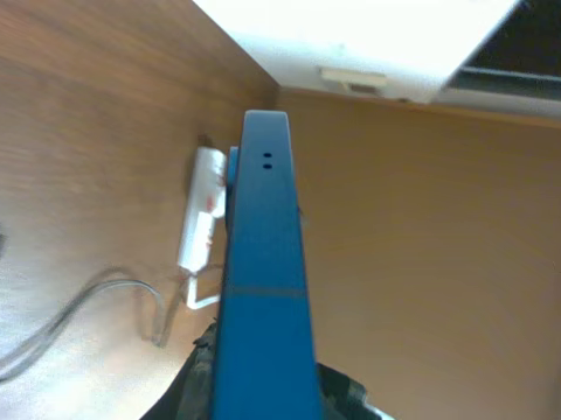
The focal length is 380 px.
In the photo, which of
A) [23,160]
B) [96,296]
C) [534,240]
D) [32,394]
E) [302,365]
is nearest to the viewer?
[302,365]

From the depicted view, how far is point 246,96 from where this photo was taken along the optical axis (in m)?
0.764

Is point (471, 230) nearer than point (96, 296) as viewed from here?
No

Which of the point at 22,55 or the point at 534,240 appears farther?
the point at 534,240

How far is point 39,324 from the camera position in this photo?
0.355 metres

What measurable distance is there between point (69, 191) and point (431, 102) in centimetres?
80.8

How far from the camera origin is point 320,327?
0.988 metres

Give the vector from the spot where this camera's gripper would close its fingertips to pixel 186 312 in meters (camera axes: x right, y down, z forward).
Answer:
(-0.170, 0.159, 0.608)

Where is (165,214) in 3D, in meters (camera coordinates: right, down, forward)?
(-0.171, 0.006, 0.552)

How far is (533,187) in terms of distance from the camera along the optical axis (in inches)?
33.64

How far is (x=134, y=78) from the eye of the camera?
41.9 centimetres

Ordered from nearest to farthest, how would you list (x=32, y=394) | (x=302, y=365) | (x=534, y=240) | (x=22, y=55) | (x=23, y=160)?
(x=302, y=365)
(x=22, y=55)
(x=23, y=160)
(x=32, y=394)
(x=534, y=240)

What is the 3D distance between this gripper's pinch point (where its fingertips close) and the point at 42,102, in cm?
31.6

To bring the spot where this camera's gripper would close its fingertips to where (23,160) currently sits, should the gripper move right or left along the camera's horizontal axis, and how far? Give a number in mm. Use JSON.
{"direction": "left", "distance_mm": 208}

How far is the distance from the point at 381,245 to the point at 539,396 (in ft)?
1.526

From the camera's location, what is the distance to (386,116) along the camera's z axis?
92.3cm

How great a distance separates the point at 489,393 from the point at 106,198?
3.058ft

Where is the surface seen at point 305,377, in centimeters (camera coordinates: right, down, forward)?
(0.4, 2.7, 6.0)

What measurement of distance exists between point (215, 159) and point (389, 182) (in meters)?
0.476

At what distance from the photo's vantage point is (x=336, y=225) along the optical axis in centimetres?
96.4

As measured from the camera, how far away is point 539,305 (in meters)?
0.857

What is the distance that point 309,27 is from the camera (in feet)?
1.768

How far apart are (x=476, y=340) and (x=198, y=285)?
2.119 ft

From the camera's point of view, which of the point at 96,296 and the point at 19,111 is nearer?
the point at 19,111

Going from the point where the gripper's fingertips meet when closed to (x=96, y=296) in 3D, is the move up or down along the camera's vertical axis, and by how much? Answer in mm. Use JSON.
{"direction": "down", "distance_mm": 69}

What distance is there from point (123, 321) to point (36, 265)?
19.1 cm

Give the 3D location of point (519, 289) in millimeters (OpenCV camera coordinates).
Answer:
(524, 176, 865)
